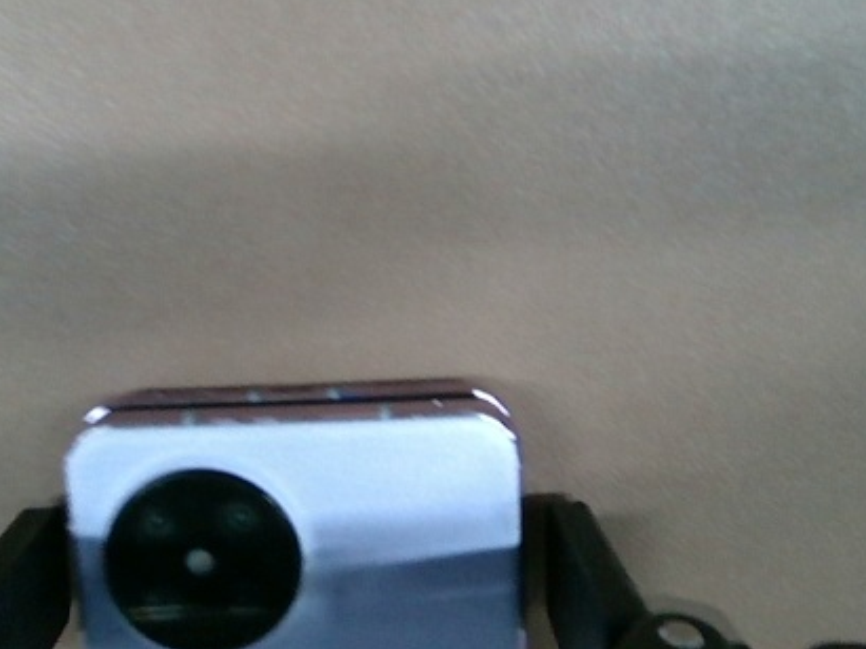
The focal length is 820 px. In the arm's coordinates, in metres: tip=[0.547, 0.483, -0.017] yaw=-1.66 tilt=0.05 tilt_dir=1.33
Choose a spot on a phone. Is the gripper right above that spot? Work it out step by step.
Phone: pixel (298, 551)
Going straight down, the gripper lands at: (307, 519)
Error right in the picture ~ 0.003 m
Error up in the picture ~ 0.013 m (as if seen from straight overhead; perspective puts the point's pixel below the landing spot)
Picture right, in the arm's axes = (cos(yaw), sin(yaw)) = (cos(-1.66), sin(-1.66)) = (-0.089, -0.996)
Picture up, in the arm's axes = (-sin(yaw), cos(yaw)) = (0.996, -0.089)
Move = error right * picture right + error up * picture up = 0.003 * (-0.089, -0.996) + 0.013 * (0.996, -0.089) = (0.013, -0.004) m
Goal = tip + move = (0.547, 0.483) + (0.013, -0.004) = (0.560, 0.479) m
Distance to move = sqrt(0.013**2 + (-0.004)**2) = 0.014 m
Lined up (within 0.02 m)? 0.014 < 0.02, so yes
